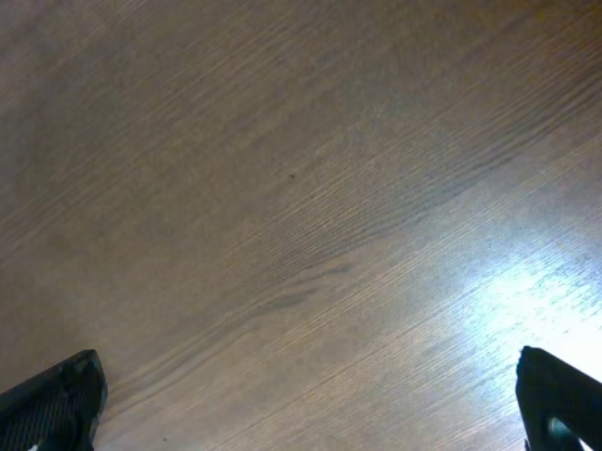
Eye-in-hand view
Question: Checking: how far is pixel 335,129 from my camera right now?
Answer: 33.5 cm

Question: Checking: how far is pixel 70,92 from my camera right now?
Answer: 33.7 cm

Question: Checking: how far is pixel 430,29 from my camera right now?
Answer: 32.5 cm

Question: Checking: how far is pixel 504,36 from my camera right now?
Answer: 32.5 cm

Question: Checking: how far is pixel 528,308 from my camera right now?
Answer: 34.8 cm

